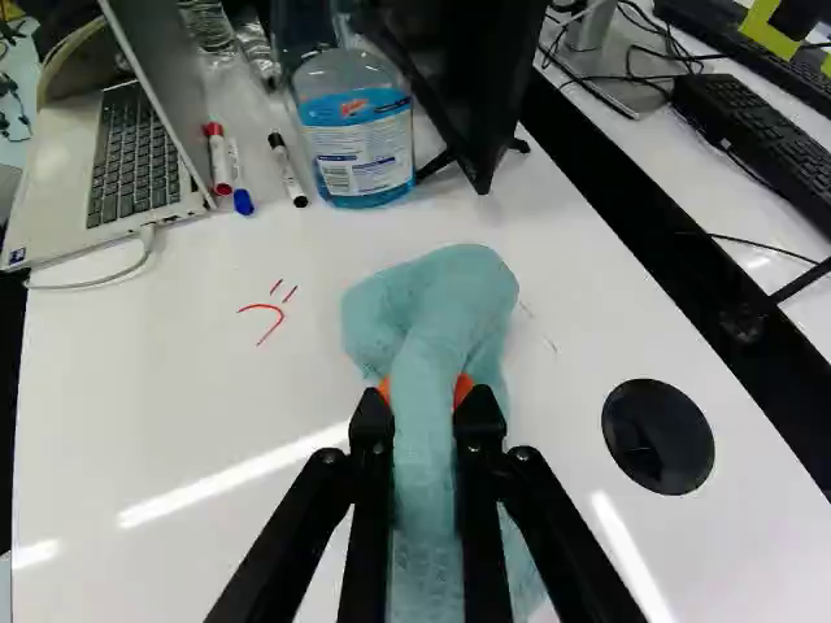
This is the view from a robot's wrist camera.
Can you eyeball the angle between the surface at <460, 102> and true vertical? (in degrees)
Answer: 3
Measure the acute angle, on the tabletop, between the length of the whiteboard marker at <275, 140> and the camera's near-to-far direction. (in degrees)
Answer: 18
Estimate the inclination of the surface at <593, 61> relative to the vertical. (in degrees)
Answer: 88
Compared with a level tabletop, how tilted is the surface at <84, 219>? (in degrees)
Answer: 6
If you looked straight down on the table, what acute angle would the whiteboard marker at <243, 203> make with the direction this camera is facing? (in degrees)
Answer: 18
